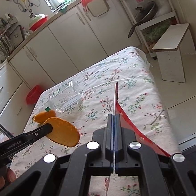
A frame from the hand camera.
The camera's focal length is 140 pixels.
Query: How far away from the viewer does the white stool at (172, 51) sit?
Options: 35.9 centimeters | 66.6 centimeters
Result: 66.6 centimeters
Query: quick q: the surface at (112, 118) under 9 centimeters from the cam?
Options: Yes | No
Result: No
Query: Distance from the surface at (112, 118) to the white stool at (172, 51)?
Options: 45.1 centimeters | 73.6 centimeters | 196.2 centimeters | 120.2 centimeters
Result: 73.6 centimeters
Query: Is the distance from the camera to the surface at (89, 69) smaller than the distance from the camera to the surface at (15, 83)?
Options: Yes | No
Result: Yes
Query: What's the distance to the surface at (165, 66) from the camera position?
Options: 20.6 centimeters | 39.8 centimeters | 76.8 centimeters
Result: 76.8 centimeters
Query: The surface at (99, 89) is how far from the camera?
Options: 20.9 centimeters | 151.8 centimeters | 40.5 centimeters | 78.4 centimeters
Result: 40.5 centimeters
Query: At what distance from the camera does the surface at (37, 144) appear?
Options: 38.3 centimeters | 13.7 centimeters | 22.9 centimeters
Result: 38.3 centimeters
